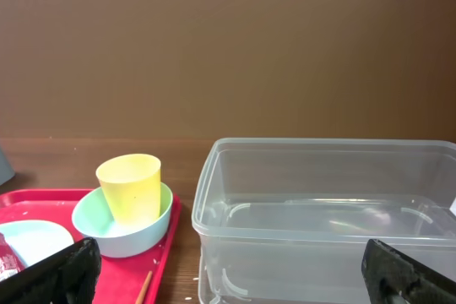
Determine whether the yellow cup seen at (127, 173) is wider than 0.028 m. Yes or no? yes
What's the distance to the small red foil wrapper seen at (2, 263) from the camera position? About 0.28 m from the camera.
